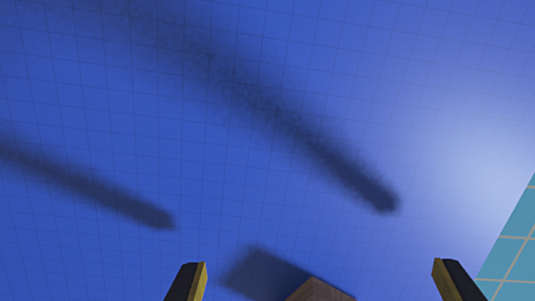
Do you need to move left to be aligned with the spot at pixel column 114, row 19? Reply YES or NO.
Answer: YES
Do you need to move left to be aligned with the spot at pixel column 96, row 42? Reply YES or NO.
Answer: YES
Do you need to move left to be aligned with the spot at pixel column 272, row 229? Reply YES or NO.
Answer: YES
Tell me how much farther the gripper must advance to line up with the spot at pixel column 114, row 19. (Unit: mm) Just the number.
Answer: 12
Let me know the depth of the spot at pixel column 96, row 42. (Unit: mm) Just the number.
Answer: 111
To point directly at the spot at pixel column 96, row 42, which way does the arm need to shift in the wrist camera view, upward or downward?
Answer: up
What advance is still needed to bring the fingertips level with the spot at pixel column 272, row 229? (Unit: mm) Just the number.
Answer: 16
